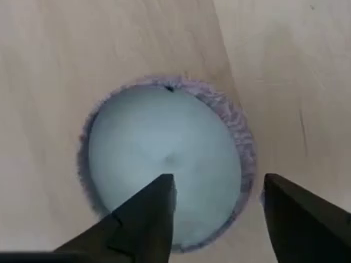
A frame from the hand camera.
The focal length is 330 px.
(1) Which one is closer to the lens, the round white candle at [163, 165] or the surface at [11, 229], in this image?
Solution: the round white candle at [163, 165]
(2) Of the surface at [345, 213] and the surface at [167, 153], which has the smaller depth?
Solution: the surface at [345, 213]
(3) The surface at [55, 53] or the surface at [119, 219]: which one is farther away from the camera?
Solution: the surface at [55, 53]
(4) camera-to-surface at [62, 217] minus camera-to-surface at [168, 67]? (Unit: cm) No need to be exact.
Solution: 3 cm
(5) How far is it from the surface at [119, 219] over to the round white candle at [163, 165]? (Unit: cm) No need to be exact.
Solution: 5 cm
